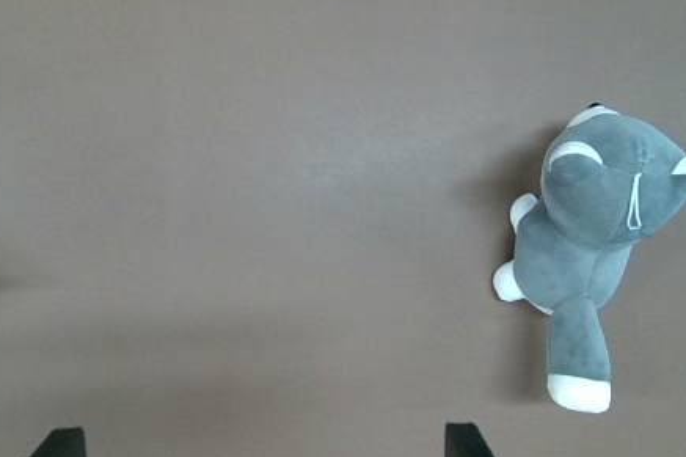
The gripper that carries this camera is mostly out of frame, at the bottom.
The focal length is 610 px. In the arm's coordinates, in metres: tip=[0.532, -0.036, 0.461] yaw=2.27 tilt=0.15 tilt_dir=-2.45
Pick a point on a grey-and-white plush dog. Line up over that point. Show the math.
Grey-and-white plush dog: at (592, 237)
Going straight down, the gripper lands at: (292, 285)
Gap right in the picture ≈ 0.259 m
Gap up in the picture ≈ 0.046 m
Picture right, in the arm's axes = (cos(yaw), sin(yaw)) = (cos(2.27), sin(2.27)) = (-0.644, 0.765)
Picture up, in the arm's axes = (-sin(yaw), cos(yaw)) = (-0.765, -0.644)
Move = gap right × picture right + gap up × picture up = 0.259 × (-0.644, 0.765) + 0.046 × (-0.765, -0.644) = (-0.202, 0.169) m
New position = tip + move = (0.532, -0.036) + (-0.202, 0.169) = (0.330, 0.133) m
Length of the move = √((-0.202)² + 0.169²) = 0.263 m
Lined up already (within 0.02 m)? 0.263 ≥ 0.02, so no
